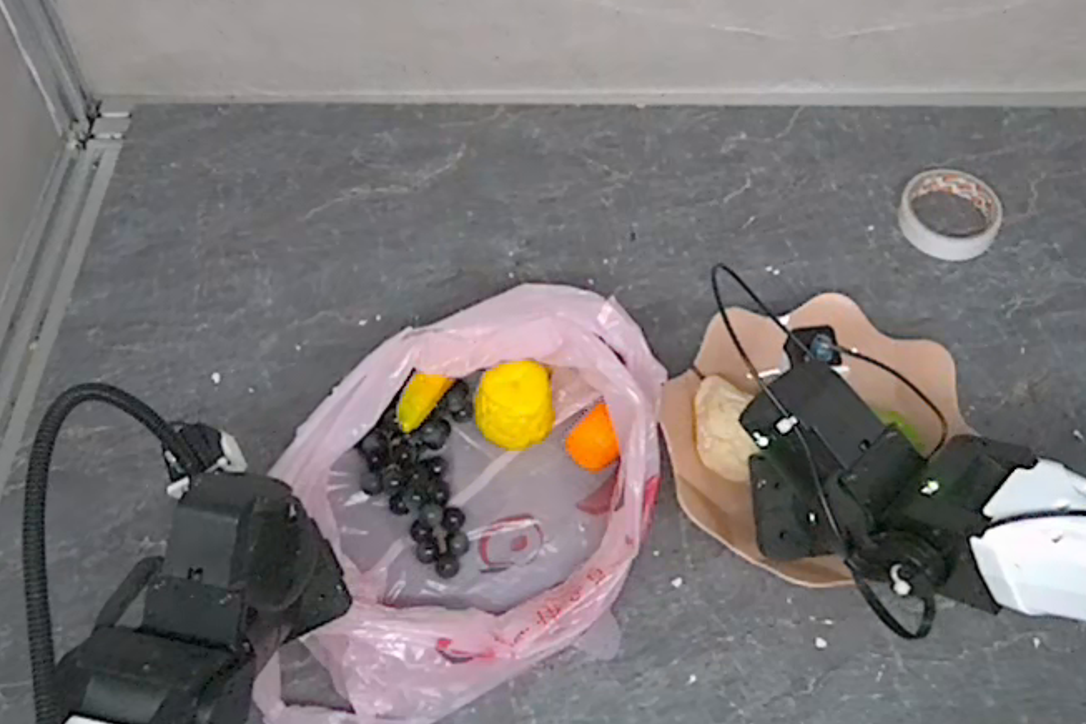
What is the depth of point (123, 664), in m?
0.590
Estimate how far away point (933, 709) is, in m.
0.856
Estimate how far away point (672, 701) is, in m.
0.862
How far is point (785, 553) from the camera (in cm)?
78.8
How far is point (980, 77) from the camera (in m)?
1.247
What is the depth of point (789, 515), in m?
0.791
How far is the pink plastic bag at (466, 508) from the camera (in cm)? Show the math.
Endpoints: (447, 718), (484, 298)
True span ≈ 29.9 cm
Apparent span = sqrt((484 - 447)^2 + (718 - 298)^2) = 422 px
Focal length ≈ 1210 px
Distance from the camera = focal length * true span / apparent span = 1210 * 29.9 / 422 = 85.7 cm
